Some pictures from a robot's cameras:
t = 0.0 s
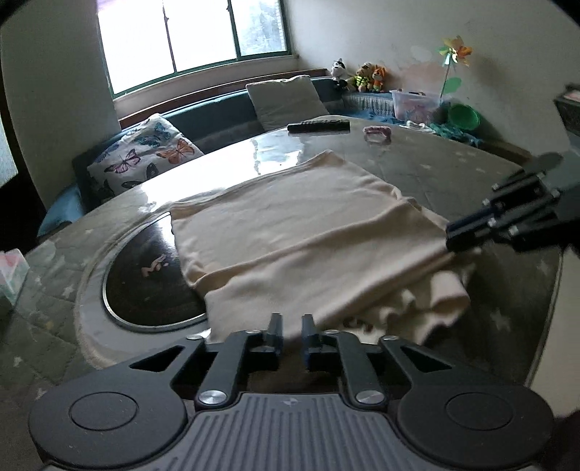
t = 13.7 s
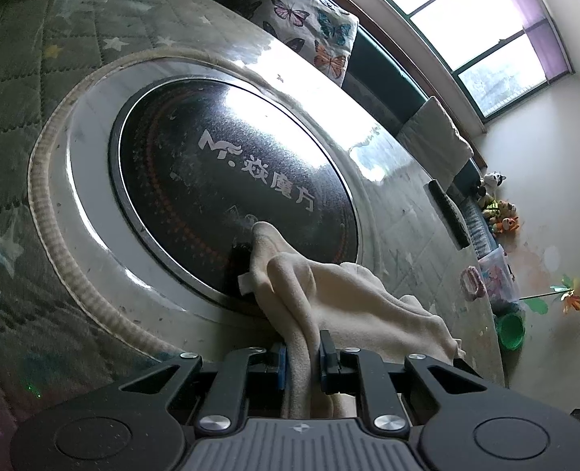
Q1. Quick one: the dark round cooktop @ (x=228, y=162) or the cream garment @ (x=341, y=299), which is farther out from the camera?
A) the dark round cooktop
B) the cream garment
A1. A

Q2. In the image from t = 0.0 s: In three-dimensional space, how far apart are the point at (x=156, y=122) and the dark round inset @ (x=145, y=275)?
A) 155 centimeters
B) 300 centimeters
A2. A

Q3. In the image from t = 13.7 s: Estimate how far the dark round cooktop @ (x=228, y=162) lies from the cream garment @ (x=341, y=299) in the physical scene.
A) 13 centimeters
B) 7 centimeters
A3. A

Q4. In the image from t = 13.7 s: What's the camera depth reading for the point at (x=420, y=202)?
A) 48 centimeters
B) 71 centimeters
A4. A

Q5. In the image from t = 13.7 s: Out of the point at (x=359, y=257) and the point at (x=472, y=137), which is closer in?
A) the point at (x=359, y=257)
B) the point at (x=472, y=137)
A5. A

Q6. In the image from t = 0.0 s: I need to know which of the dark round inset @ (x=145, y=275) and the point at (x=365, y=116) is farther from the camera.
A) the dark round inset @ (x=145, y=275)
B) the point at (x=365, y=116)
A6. B

